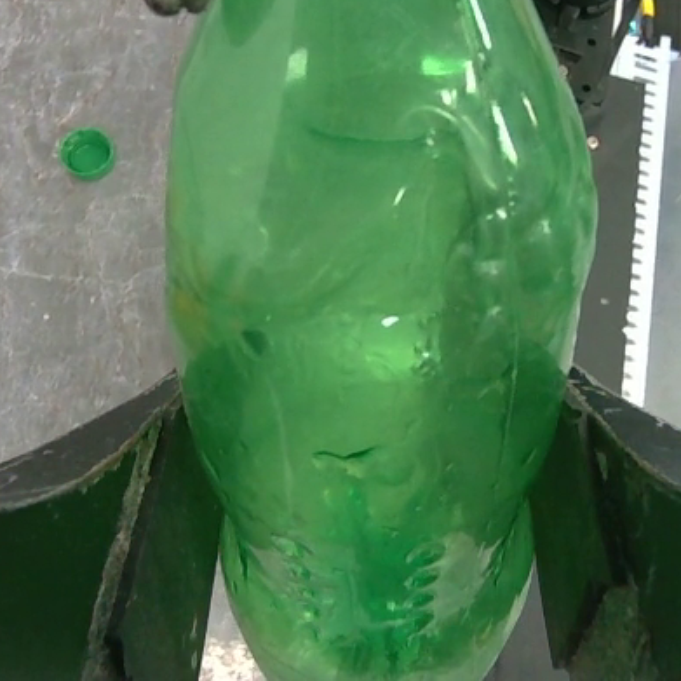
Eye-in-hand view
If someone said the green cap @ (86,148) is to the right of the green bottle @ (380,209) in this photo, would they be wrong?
yes
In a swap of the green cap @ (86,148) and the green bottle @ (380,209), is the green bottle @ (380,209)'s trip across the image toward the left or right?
left
